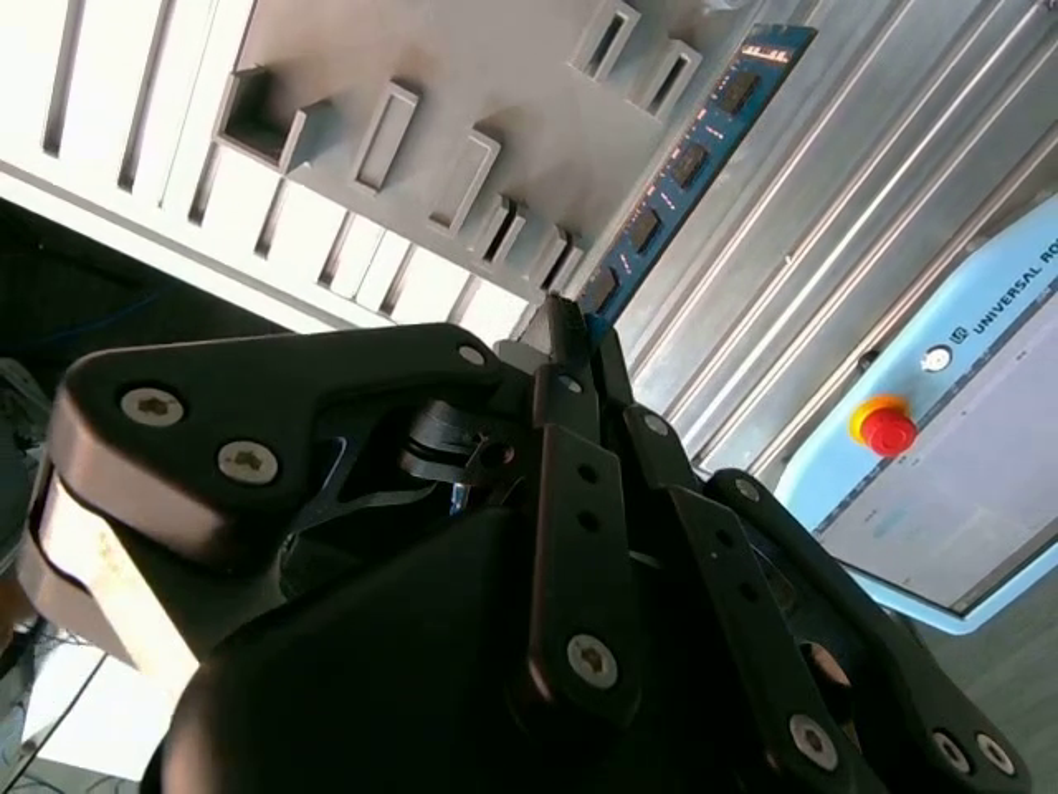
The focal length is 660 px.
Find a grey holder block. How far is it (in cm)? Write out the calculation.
Position in the image: (394, 111)
Edge pixels: (361, 186), (404, 89)
Size in pixels = sqrt((404 - 361)^2 + (186 - 89)^2) = 106 px
True size ≈ 5.5 cm
Distance from the camera = focal length * true size / size in pixels = 660 * 5.5 / 106 = 34.2 cm
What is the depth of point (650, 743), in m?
0.069
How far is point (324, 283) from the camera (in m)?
0.396
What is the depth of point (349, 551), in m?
0.095
